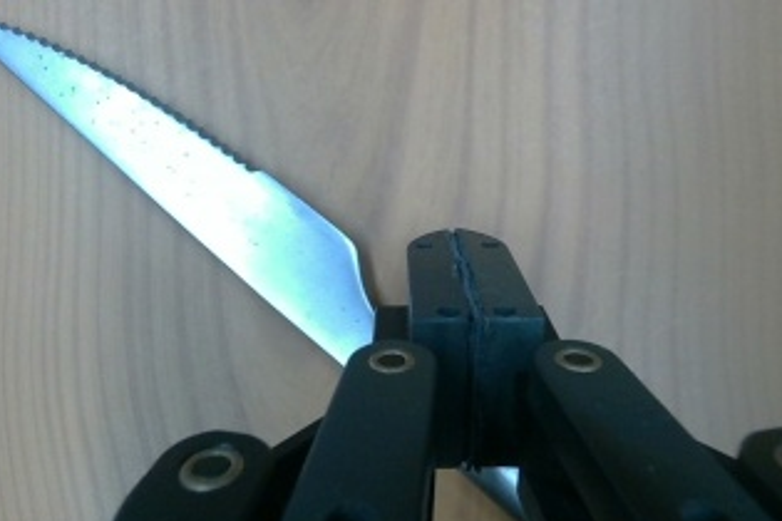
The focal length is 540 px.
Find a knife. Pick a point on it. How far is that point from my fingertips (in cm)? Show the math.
Where the fingertips would meet: at (463, 328), depth ≈ 11.2 cm
Knife: at (214, 204), depth ≈ 11.4 cm
Ahead = object depth - fingertip depth = 11.4 - 11.2 = 0.2 cm
Right of the fingertips ≈ -5.3 cm
Down from the fingertips ≈ -2.6 cm
Total distance = sqrt(ahead^2 + right^2 + down^2) = sqrt(0.2^2 + (-5.3)^2 + (-2.6)^2) = 5.9 cm
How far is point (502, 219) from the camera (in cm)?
11.5
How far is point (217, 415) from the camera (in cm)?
11.6
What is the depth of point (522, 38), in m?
0.114
